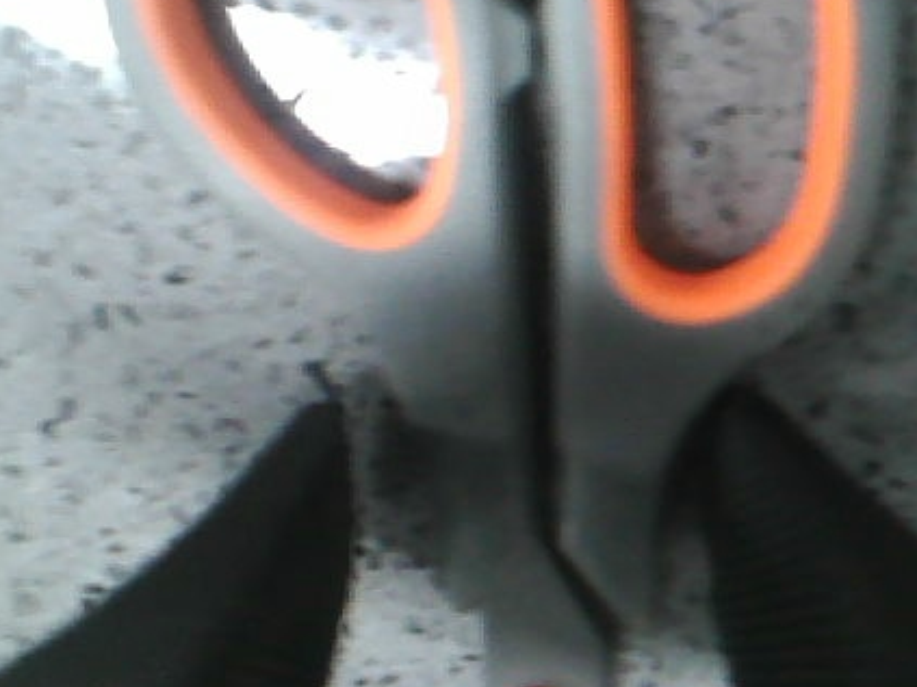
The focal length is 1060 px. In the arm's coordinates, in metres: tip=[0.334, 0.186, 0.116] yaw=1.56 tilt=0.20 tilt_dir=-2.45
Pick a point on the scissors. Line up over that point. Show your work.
Scissors: at (560, 356)
Going straight down, the gripper lands at: (552, 474)
Error right in the picture: about 0.002 m
Error up in the picture: about 0.014 m
Picture right, in the arm's axes = (cos(yaw), sin(yaw)) = (cos(1.56), sin(1.56)) = (0.011, 1.000)
Picture up, in the arm's axes = (-sin(yaw), cos(yaw)) = (-1.000, 0.011)
Move = error right * picture right + error up * picture up = 0.002 * (0.011, 1.000) + 0.014 * (-1.000, 0.011) = (-0.014, 0.002) m
Target = tip + move = (0.334, 0.186) + (-0.014, 0.002) = (0.320, 0.188) m
Distance to move = sqrt((-0.014)^2 + 0.002^2) = 0.014 m
Lined up before moving (within 0.02 m)? 0.014 < 0.02, so yes
